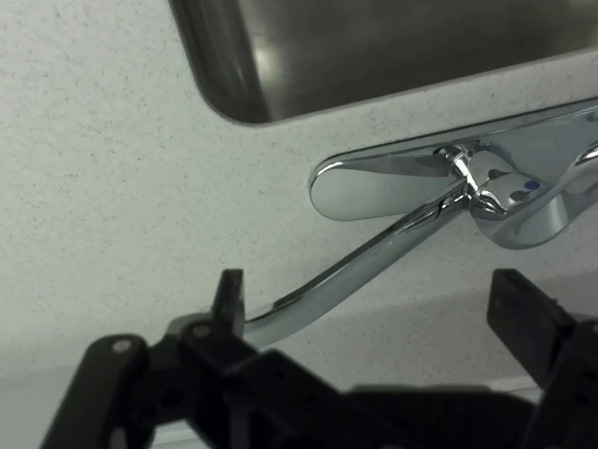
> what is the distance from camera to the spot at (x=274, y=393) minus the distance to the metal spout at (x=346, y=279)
about -18.5 centimetres
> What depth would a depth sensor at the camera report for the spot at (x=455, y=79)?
about 35.8 centimetres
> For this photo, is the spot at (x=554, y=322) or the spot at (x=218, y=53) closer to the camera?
the spot at (x=554, y=322)
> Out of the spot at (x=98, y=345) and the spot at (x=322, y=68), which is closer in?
the spot at (x=98, y=345)
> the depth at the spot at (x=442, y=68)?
about 35.9 centimetres
